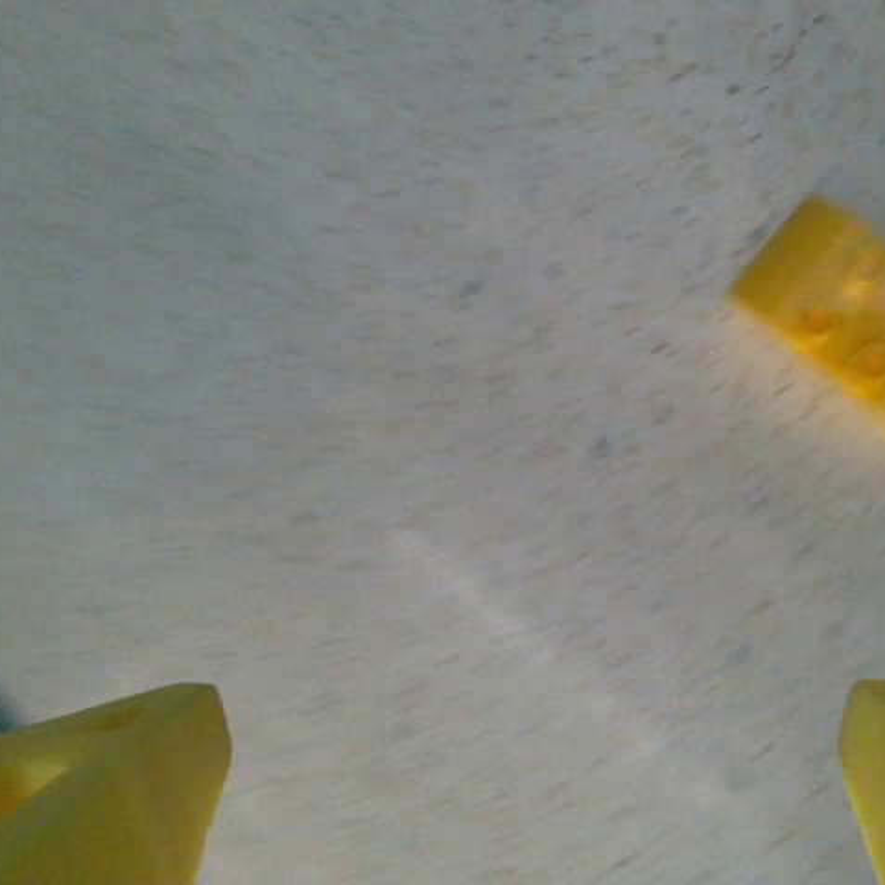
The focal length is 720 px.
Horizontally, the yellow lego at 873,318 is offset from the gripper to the right.
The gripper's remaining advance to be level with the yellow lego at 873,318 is 0.10 metres.
